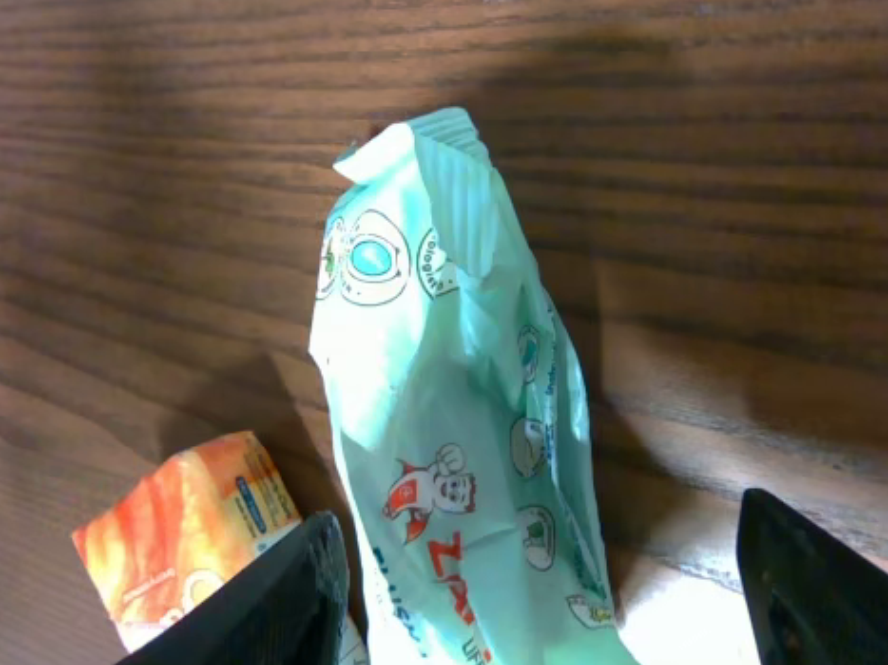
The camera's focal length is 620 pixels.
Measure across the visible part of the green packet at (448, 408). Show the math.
Physical size ≈ 4.4 cm
Endpoints: (333, 432), (583, 382)
Size in the image = √((583 - 333)² + (432 - 382)²) = 255 px
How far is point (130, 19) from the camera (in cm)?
16.7
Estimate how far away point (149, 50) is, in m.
0.17
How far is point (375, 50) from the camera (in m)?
0.14
